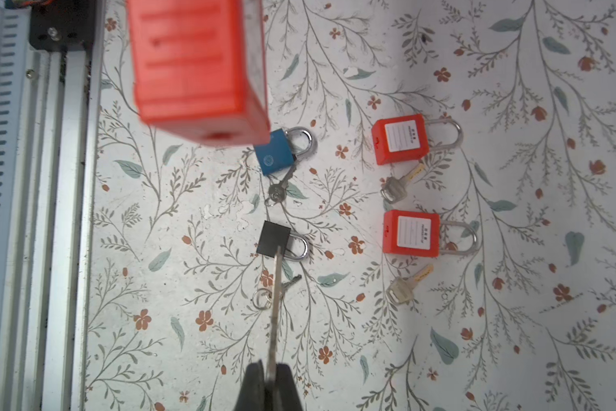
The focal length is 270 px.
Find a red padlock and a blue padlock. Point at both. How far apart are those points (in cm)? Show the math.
Red padlock: pixel (400, 142), depth ≈ 26.8 cm
Blue padlock: pixel (276, 155), depth ≈ 27.8 cm
Gap in the image plane ≈ 12.2 cm
Depth gap = 27.8 - 26.8 = 1.0 cm
Straight-line distance = √(gap in the image plane² + depth gap²) = √(12.2² + 1.0²) = 12.2 cm
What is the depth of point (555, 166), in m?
0.279
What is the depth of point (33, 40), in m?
0.308
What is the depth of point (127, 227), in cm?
28.9
